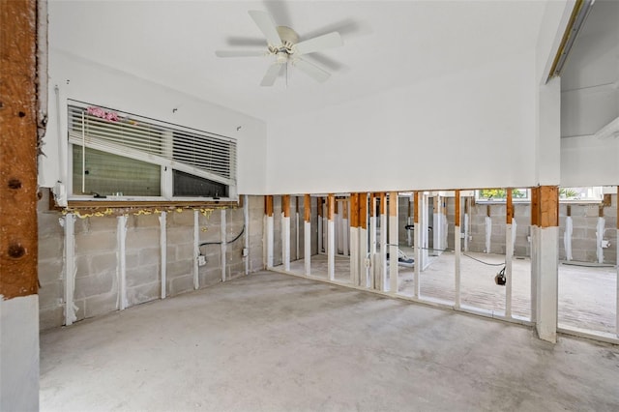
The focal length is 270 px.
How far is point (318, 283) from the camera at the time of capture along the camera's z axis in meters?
3.88

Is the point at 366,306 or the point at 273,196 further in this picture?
the point at 273,196

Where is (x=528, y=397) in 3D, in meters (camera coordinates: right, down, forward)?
(1.37, 1.20, 1.66)

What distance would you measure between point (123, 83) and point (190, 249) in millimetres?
2043

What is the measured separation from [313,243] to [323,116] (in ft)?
9.46

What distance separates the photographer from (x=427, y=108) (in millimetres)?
3045

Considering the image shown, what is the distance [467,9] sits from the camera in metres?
1.96

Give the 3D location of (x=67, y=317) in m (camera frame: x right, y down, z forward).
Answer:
(-2.32, 1.07, 2.55)

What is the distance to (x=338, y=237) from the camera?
5965 millimetres

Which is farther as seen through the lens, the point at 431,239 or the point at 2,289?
the point at 431,239

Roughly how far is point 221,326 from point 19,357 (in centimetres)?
219

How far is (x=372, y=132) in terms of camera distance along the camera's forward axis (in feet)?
11.3

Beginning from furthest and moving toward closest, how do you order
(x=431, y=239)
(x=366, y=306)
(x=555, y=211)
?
(x=431, y=239) → (x=366, y=306) → (x=555, y=211)

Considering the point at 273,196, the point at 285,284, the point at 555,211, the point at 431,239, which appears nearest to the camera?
the point at 555,211

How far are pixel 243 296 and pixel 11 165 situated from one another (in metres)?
3.07

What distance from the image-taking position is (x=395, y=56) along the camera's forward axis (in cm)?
255

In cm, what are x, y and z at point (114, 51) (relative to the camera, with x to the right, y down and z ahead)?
(-182, -144, 247)

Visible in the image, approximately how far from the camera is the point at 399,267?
4859 mm

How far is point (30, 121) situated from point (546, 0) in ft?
9.52

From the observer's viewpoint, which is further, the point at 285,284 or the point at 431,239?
the point at 431,239

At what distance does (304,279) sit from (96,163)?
2.98 metres

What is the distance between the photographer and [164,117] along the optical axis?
10.5ft

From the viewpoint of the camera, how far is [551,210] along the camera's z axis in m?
2.26
